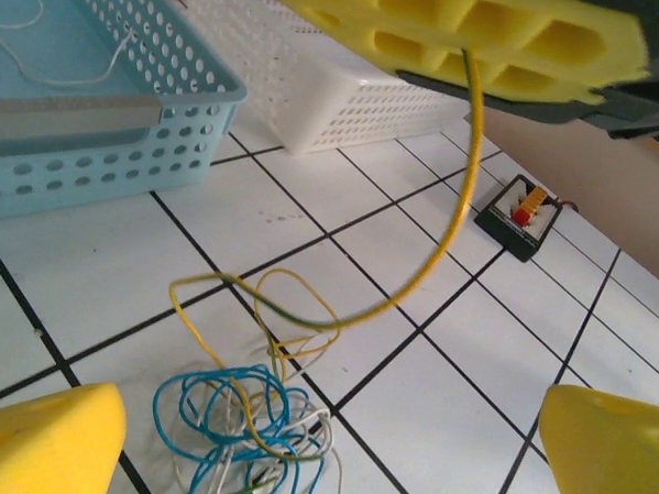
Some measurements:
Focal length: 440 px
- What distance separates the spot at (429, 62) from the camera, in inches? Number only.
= 3.1
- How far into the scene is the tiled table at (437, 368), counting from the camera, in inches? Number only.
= 11.8
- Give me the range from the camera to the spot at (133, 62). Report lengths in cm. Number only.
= 35.2
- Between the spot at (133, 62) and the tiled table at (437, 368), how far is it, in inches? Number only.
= 13.2
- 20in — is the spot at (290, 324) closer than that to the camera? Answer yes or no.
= yes
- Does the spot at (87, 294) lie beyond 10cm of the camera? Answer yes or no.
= yes
